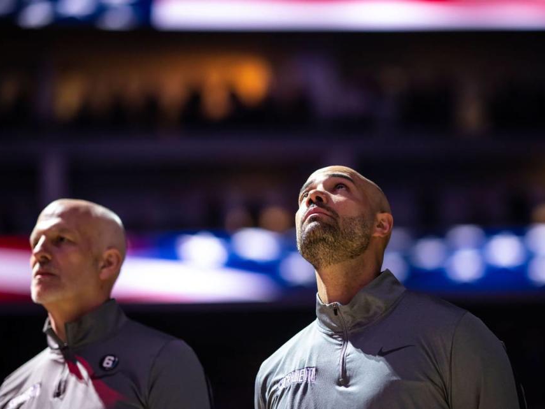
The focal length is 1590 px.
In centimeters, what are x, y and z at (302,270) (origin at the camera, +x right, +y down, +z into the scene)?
(18, 41, 985)

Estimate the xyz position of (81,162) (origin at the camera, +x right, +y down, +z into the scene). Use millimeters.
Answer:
(-1465, -319, 12178)

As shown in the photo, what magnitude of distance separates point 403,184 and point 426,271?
10.1ft

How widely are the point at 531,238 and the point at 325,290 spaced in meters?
5.56

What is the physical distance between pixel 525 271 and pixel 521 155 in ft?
7.97

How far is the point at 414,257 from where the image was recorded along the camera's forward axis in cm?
998

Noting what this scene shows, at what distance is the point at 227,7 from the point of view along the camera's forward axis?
11365mm

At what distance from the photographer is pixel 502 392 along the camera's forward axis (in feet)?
12.8

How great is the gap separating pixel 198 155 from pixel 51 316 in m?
6.54

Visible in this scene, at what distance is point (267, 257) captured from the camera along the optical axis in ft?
32.9

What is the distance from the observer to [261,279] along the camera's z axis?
32.3 feet

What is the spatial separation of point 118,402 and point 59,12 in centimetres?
679

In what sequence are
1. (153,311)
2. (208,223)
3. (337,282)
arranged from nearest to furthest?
(337,282), (153,311), (208,223)

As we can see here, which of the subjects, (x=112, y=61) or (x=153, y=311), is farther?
(x=112, y=61)

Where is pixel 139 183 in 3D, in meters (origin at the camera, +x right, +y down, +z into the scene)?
(-1.07, -0.17, 12.73)

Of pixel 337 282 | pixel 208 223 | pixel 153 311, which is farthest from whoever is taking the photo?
pixel 208 223

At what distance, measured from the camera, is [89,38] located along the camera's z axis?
12623 millimetres

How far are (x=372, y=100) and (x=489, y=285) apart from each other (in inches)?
106

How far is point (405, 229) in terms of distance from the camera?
10.2 metres

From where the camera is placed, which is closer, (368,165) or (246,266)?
(246,266)

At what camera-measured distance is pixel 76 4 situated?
37.2 ft

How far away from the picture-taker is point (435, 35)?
517 inches

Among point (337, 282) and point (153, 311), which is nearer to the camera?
point (337, 282)
